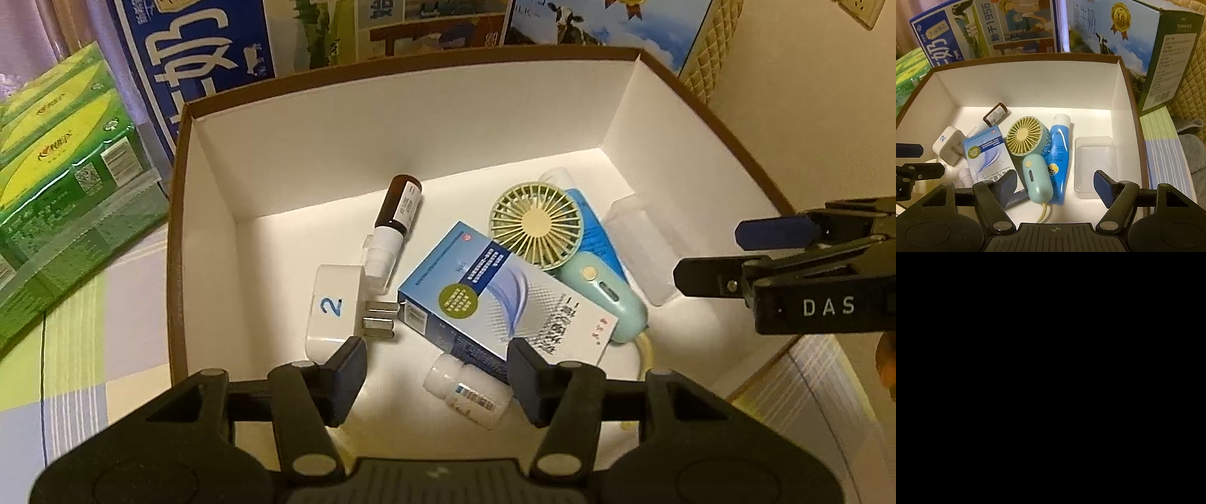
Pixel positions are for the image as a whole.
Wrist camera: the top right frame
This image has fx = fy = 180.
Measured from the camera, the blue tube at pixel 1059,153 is 0.263 m away.
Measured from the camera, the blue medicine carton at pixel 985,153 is 0.249 m away.
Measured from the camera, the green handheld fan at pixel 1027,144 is 0.250 m away.
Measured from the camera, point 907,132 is 0.237 m away.
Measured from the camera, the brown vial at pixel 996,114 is 0.321 m away.
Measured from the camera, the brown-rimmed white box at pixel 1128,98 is 0.197 m away.
